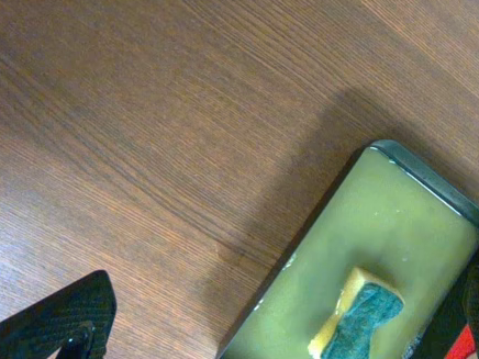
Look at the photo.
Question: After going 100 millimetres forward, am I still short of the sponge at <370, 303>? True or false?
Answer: True.

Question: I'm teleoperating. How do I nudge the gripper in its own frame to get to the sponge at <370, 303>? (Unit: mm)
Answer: You'd move 73 millimetres to the right, 193 millimetres down and 170 millimetres forward.

